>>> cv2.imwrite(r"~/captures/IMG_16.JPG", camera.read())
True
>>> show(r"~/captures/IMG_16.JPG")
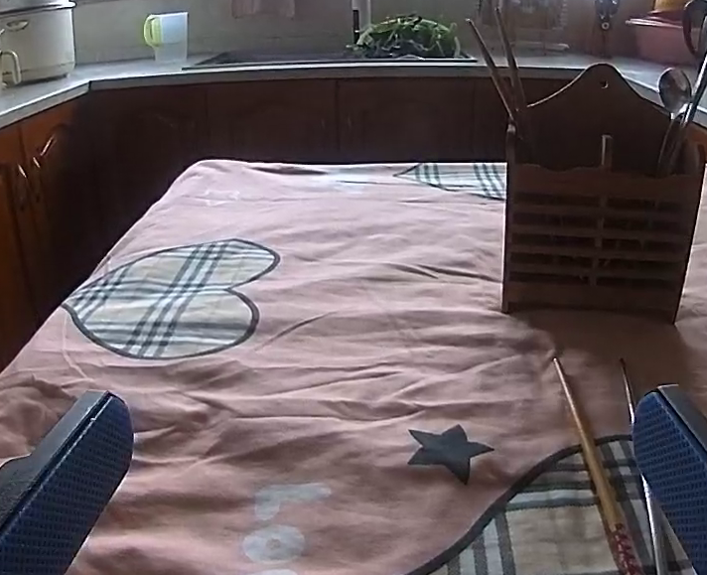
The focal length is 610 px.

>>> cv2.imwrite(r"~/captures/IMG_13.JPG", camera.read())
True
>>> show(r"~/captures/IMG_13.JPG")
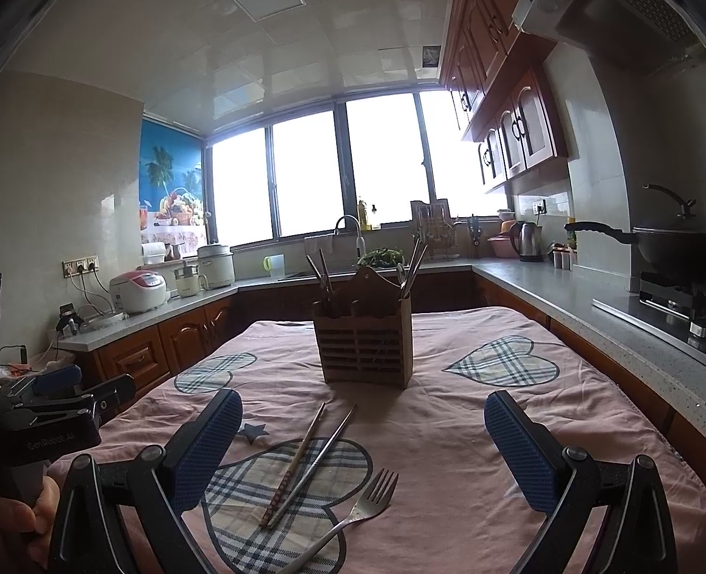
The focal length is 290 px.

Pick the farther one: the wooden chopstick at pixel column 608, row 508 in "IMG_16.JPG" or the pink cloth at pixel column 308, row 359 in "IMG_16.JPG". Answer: the pink cloth
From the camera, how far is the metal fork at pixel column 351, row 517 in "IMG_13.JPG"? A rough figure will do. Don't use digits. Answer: one hundred ninety-six millimetres
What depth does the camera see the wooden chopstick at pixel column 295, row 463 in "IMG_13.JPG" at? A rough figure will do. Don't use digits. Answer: two hundred seventy-four millimetres
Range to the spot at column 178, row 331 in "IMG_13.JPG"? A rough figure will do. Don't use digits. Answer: one thousand two hundred thirty-four millimetres
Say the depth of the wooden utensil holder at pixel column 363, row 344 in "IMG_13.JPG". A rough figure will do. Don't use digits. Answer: four hundred forty-two millimetres
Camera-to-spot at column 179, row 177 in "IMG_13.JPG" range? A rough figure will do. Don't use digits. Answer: two thousand eighty-eight millimetres
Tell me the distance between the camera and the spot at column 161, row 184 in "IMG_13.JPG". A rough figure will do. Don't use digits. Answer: one thousand eight hundred seventy-eight millimetres
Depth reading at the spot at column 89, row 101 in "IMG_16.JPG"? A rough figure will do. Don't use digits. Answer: one thousand five hundred forty-nine millimetres
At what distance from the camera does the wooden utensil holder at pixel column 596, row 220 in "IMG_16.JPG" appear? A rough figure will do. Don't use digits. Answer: four hundred fourteen millimetres
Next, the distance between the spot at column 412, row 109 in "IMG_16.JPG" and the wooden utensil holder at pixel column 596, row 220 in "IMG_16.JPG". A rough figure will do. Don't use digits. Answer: one thousand one hundred seventy-eight millimetres
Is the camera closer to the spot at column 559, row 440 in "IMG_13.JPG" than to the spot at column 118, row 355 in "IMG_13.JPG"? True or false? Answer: true
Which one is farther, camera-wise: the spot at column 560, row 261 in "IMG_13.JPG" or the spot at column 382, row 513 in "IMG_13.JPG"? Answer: the spot at column 560, row 261 in "IMG_13.JPG"
